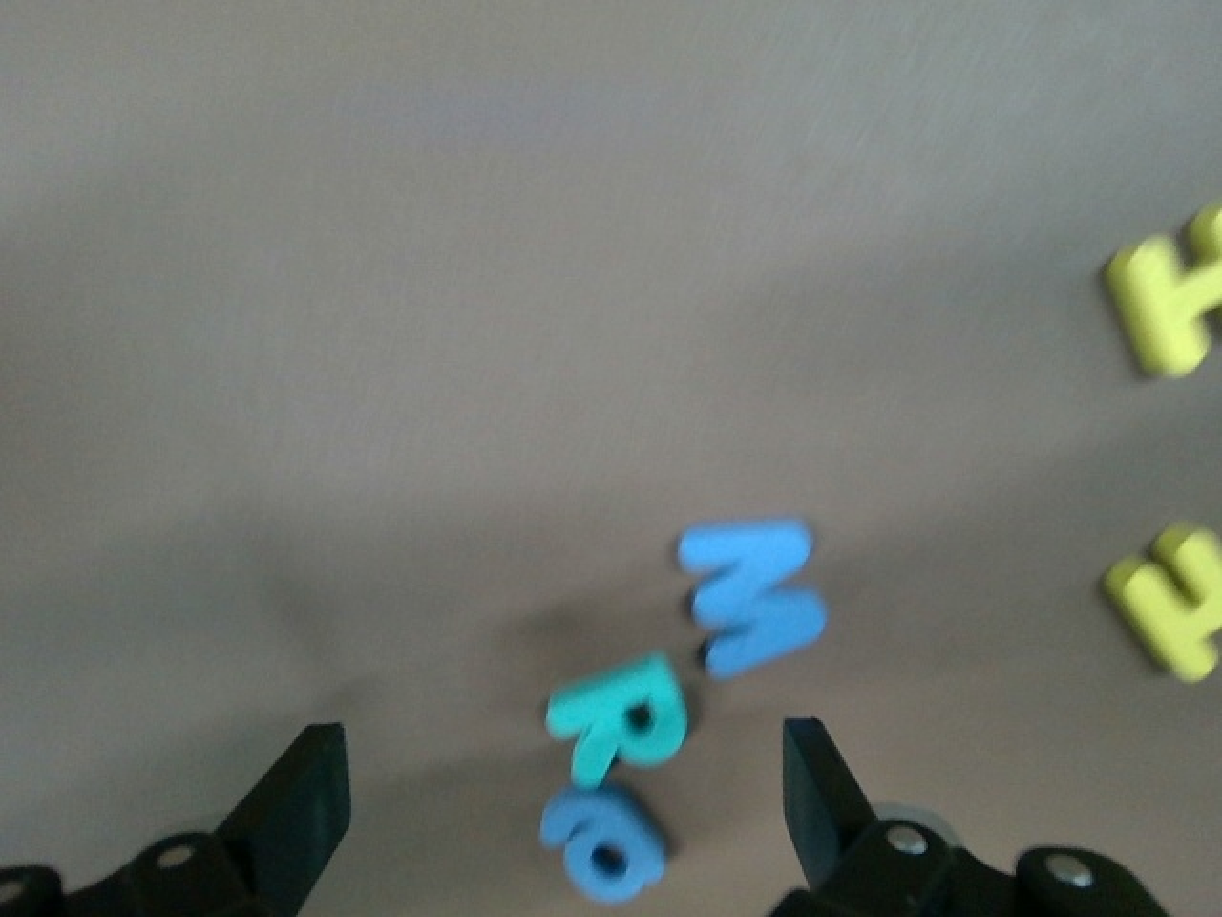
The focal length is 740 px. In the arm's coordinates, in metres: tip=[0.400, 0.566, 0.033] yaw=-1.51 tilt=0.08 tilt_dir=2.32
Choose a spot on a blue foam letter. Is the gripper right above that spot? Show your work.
Blue foam letter: pixel (760, 621)
Spot straight below the gripper: (581, 663)
Offset right in the image ≈ 0.047 m
Offset up in the image ≈ 0.014 m
Image right, in the arm's axes = (cos(yaw), sin(yaw)) = (cos(-1.51), sin(-1.51)) = (0.061, -0.998)
Image up, in the arm's axes = (-sin(yaw), cos(yaw)) = (0.998, 0.061)
Move = offset right × image right + offset up × image up = 0.047 × (0.061, -0.998) + 0.014 × (0.998, 0.061) = (0.017, -0.046) m
Target = tip + move = (0.400, 0.566) + (0.017, -0.046) = (0.417, 0.520) m
Distance to move = √(0.017² + (-0.046)²) = 0.049 m
Lined up (within 0.02 m)? 0.049 ≥ 0.02, so no
